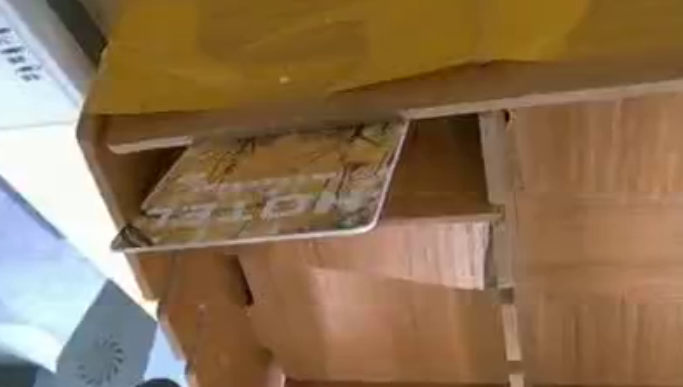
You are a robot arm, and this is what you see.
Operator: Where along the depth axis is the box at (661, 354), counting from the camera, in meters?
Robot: 0.252 m
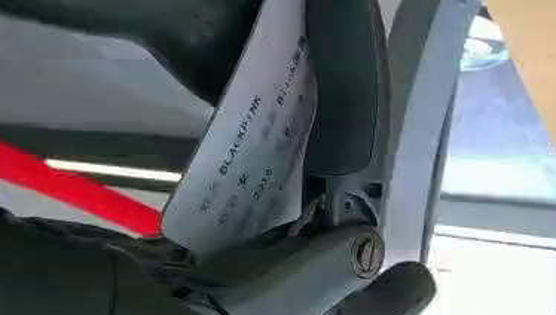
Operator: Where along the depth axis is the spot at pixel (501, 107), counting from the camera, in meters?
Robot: 2.188 m
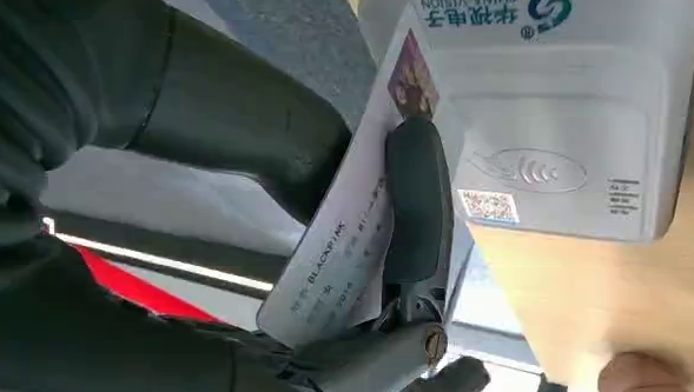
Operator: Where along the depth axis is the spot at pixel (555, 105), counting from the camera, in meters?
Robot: 0.136 m
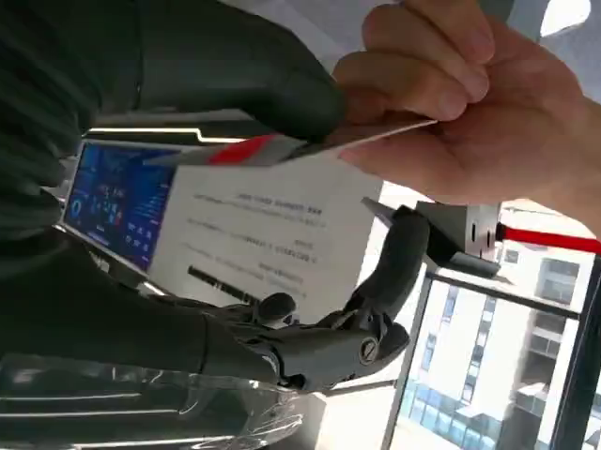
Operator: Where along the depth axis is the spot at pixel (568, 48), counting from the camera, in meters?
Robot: 1.603 m
